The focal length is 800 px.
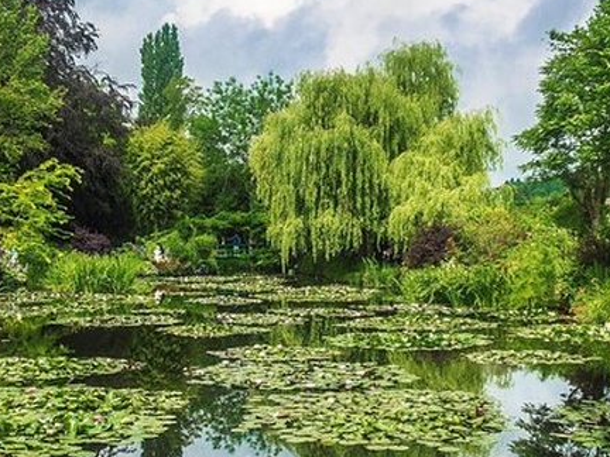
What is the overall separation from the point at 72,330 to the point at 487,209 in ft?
34.7

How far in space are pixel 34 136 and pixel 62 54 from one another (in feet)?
20.9

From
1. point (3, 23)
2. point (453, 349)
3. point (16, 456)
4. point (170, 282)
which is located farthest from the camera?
point (170, 282)

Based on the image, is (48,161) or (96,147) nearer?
(48,161)

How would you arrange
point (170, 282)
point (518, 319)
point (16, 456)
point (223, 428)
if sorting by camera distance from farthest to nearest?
point (170, 282) > point (518, 319) > point (223, 428) > point (16, 456)

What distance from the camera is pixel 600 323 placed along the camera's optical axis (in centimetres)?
1272

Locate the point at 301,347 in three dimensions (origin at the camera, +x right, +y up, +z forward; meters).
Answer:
(-0.05, -1.51, 10.05)

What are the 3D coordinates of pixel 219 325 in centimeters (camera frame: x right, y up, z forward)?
(-136, -154, 1259)

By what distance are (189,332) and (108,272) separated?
8810 mm

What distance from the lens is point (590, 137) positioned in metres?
17.3

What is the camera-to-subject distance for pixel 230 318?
44.9ft

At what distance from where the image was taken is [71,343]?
1051cm

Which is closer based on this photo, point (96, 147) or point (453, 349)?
point (453, 349)

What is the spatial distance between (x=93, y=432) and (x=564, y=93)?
1474cm

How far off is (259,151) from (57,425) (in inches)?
763

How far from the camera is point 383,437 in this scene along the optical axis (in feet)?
18.0

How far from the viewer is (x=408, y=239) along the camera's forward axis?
20466 mm

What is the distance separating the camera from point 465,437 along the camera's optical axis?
5623mm

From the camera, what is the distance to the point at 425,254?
19.0 m

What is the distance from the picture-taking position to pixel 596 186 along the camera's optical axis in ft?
63.6

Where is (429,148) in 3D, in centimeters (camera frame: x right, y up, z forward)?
(339, 216, 2205)

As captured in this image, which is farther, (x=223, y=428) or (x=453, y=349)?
(x=453, y=349)

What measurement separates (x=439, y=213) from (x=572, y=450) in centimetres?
1474
